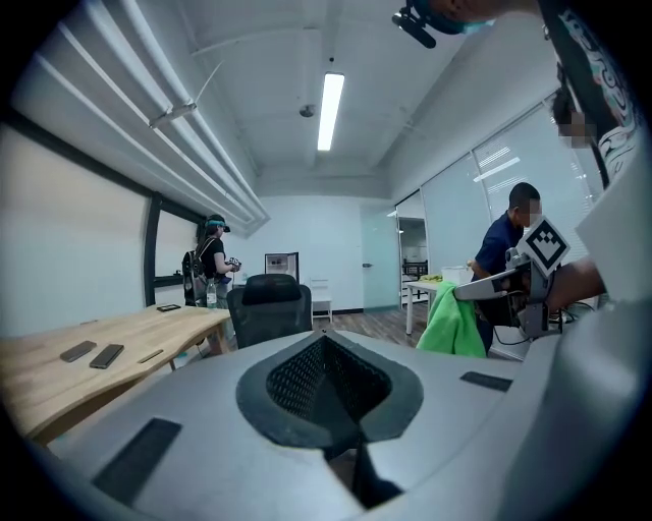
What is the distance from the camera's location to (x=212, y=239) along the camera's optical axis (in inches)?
51.89

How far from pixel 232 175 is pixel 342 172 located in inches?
97.30

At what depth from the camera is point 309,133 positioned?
2.212 meters

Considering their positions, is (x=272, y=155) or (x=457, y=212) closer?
(x=457, y=212)

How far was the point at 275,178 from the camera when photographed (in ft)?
10.071

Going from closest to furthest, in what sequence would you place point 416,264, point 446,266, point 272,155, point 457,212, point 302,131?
point 457,212
point 446,266
point 302,131
point 272,155
point 416,264

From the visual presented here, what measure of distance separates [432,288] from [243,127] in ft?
11.561

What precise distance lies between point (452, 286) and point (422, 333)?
7.583ft

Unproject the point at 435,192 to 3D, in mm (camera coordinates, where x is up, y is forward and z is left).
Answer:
(1000, 1930, -1705)

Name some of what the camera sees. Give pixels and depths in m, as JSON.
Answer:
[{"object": "person", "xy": [212, 268], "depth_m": 1.305}]

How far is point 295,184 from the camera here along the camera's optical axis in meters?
3.086

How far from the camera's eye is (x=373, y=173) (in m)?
3.213

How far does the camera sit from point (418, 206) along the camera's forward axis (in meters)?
3.095

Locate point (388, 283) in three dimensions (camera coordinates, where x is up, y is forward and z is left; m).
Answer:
(-0.527, 3.054, -1.368)

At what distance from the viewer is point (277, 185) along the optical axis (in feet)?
10.047

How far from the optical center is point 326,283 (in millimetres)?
3023

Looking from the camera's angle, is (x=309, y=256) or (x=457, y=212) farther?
(x=309, y=256)

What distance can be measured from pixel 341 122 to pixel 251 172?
6.504 ft
